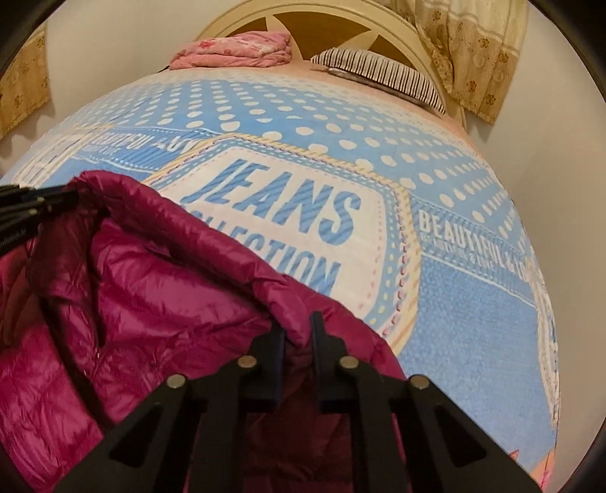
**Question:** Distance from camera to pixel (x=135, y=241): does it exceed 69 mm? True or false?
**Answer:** True.

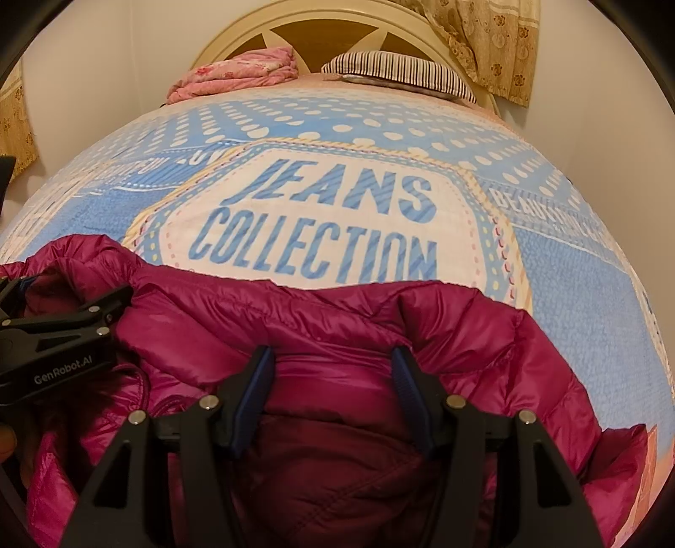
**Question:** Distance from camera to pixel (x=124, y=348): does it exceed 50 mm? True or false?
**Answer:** True.

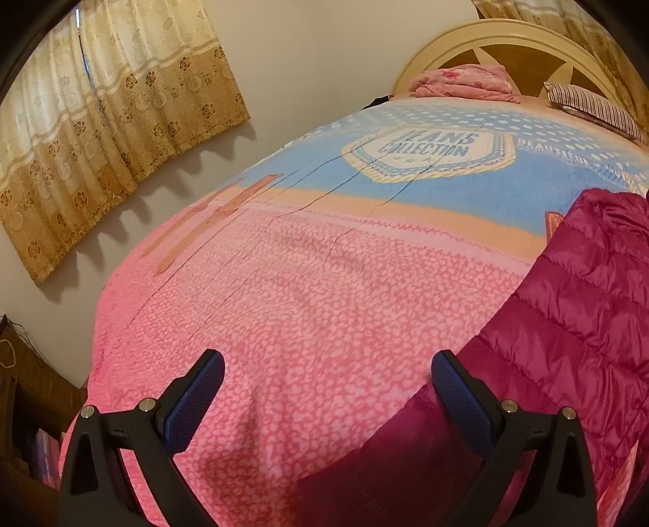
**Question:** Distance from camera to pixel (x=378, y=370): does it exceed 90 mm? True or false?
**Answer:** True.

